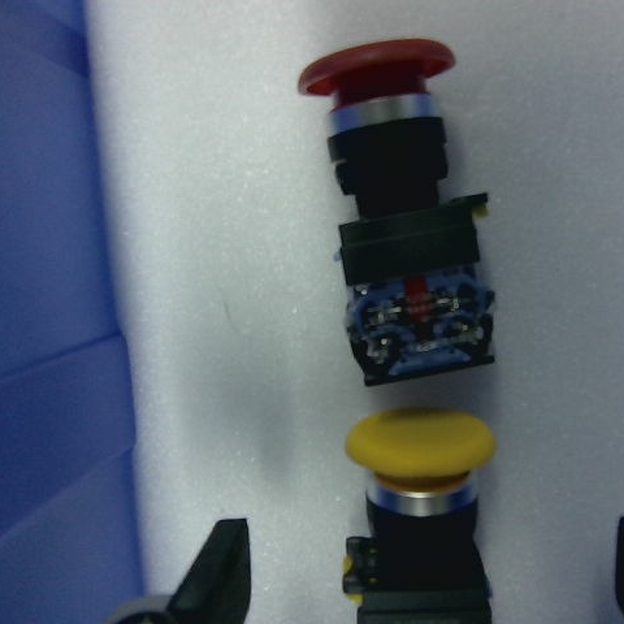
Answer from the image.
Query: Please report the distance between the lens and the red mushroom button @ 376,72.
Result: 13.4 centimetres
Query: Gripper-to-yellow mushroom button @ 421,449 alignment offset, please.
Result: left 0.5 centimetres, up 2.4 centimetres
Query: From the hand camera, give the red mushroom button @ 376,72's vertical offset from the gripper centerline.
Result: up 11.4 centimetres
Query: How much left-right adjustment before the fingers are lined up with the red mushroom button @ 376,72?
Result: left 1.6 centimetres
